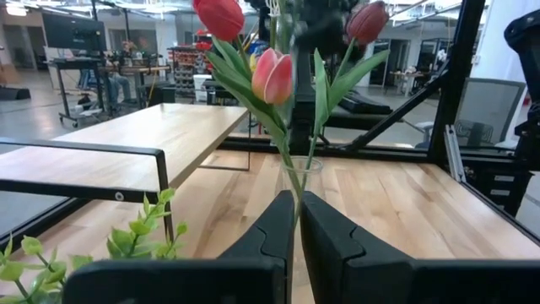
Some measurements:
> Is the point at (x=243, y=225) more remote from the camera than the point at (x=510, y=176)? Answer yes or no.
no
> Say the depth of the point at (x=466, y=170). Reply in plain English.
The distance between the lens and the point at (x=466, y=170) is 78.7cm.
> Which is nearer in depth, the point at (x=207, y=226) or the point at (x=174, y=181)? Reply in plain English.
Of the point at (x=207, y=226) and the point at (x=174, y=181), the lower depth value goes to the point at (x=174, y=181).
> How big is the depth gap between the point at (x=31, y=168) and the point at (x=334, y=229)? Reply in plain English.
Measured from the camera, the point at (x=31, y=168) sits behind the point at (x=334, y=229) by 19.0cm.
